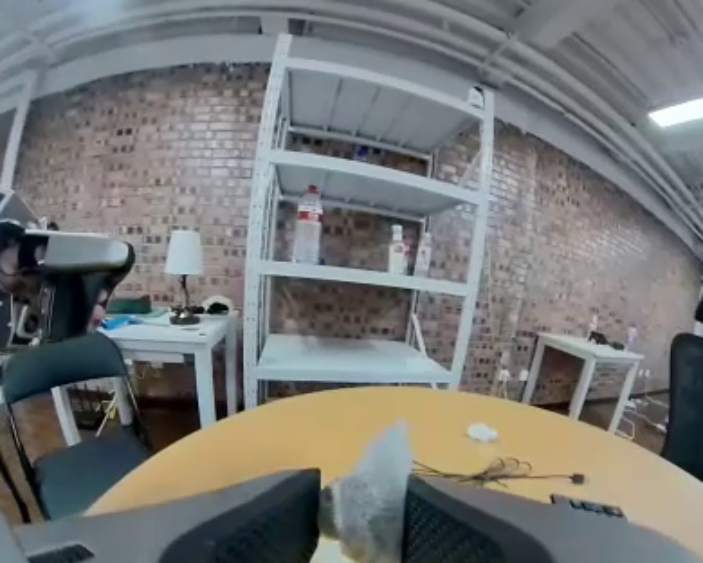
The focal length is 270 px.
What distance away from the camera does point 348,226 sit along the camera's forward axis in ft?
5.478

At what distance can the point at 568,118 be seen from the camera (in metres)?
1.635

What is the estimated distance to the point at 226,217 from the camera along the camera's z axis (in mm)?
1590

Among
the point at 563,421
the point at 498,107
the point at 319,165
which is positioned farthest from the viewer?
the point at 498,107

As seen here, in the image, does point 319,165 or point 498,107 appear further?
point 498,107

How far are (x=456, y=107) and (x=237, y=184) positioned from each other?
4.059ft

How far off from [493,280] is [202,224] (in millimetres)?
1939

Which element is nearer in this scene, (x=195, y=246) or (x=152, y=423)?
(x=195, y=246)

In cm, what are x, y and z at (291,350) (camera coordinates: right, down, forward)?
(-29.3, 32.5, 126.1)

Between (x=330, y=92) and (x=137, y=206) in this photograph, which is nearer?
(x=330, y=92)

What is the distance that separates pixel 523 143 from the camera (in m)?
1.816

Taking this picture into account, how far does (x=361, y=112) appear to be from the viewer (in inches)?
51.74

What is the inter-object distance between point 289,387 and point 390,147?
1.614m

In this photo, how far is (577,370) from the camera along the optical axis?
200.6 centimetres

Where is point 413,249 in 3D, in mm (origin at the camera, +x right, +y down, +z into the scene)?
(392, -207, 1736)

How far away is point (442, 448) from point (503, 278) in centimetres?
177.6

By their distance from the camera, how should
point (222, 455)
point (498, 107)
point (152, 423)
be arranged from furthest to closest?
point (498, 107)
point (152, 423)
point (222, 455)

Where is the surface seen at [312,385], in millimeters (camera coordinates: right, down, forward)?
(-259, 663, 1669)

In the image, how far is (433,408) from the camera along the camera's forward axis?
51.8cm

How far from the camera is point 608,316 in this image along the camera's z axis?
6.633 feet

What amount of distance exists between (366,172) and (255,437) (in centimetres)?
96.5

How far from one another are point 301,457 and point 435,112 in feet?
4.654

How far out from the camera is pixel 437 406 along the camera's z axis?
0.529 metres
